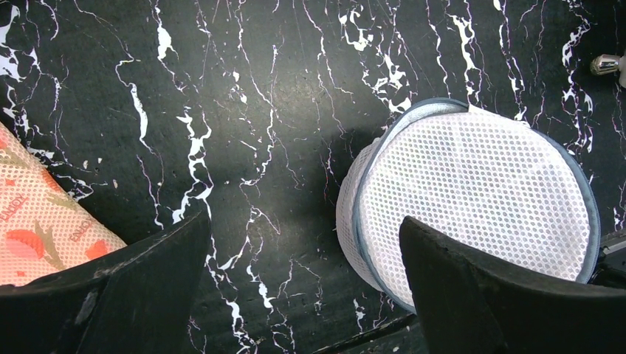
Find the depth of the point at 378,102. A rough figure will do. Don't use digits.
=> Thirty-four centimetres
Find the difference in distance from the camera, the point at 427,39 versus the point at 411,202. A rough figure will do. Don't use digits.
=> Eleven centimetres
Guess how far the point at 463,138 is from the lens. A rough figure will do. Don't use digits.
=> Twenty-four centimetres
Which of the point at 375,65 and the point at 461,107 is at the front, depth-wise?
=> The point at 461,107
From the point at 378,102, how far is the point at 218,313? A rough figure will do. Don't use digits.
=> Twenty-seven centimetres
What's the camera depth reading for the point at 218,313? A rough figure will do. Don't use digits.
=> Thirty-two centimetres
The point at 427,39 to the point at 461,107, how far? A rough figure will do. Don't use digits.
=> Fourteen centimetres
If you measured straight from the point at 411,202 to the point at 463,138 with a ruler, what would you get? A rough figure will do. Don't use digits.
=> Six centimetres
